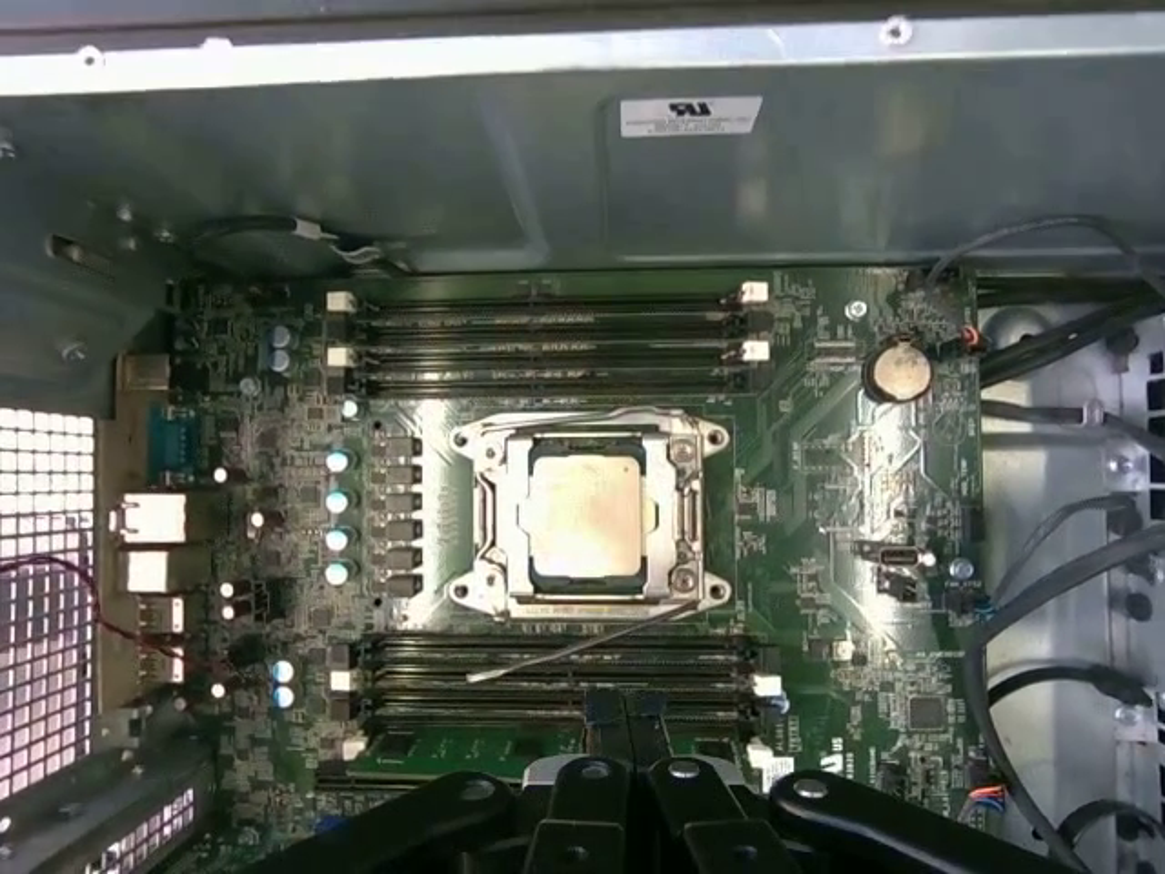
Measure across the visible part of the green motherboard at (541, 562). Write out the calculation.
True size ≈ 28.0 cm
Edges: (216, 577), (978, 542)
Size in pixels = √((978 − 216)² + (577 − 542)²) = 763 px
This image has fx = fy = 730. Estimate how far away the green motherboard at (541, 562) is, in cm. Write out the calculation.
Distance from the camera = focal length × true size / size in pixels = 730 × 28.0 / 763 = 26.8 cm
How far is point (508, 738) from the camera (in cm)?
25.7
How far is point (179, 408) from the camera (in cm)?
27.3
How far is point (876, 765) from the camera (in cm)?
25.7
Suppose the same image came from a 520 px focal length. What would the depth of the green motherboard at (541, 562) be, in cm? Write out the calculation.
Distance from the camera = focal length × true size / size in pixels = 520 × 28.0 / 763 = 19.1 cm
